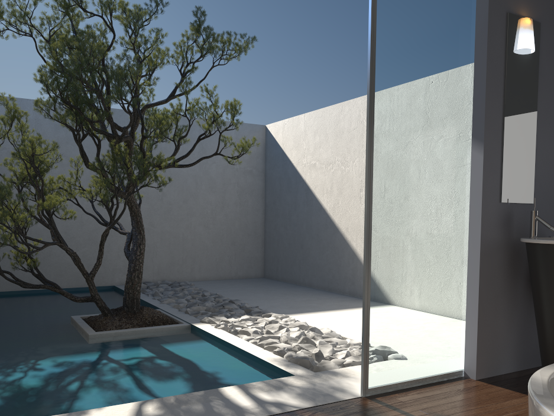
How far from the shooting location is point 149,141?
18.7 feet

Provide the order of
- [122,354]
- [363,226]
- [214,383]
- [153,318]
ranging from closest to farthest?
1. [214,383]
2. [122,354]
3. [153,318]
4. [363,226]

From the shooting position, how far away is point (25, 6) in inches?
177

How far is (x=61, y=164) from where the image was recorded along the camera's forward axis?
779 centimetres

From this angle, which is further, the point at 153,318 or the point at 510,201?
the point at 153,318

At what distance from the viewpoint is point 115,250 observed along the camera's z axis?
816 centimetres

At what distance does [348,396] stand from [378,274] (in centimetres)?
77

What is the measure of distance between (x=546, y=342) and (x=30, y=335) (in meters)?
4.36

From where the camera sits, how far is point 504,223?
365 cm

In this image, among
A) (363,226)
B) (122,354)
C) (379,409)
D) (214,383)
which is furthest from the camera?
(363,226)

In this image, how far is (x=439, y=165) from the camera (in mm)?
3487

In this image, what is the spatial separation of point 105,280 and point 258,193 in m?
3.07

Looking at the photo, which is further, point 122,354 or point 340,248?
point 340,248

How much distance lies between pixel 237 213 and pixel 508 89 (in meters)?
6.12

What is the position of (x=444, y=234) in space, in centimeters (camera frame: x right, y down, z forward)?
(112, 18, 351)

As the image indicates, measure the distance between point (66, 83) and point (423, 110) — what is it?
280 centimetres

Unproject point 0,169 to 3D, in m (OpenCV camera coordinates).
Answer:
(-3.90, -0.54, 7.37)

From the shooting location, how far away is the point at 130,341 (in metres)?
4.70

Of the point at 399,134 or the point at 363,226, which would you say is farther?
the point at 363,226

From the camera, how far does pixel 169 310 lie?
6027 mm

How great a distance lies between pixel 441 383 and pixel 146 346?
8.18 feet

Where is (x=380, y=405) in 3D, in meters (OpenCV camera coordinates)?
(0.61, 1.15, 2.99)

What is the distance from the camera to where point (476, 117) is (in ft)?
11.8
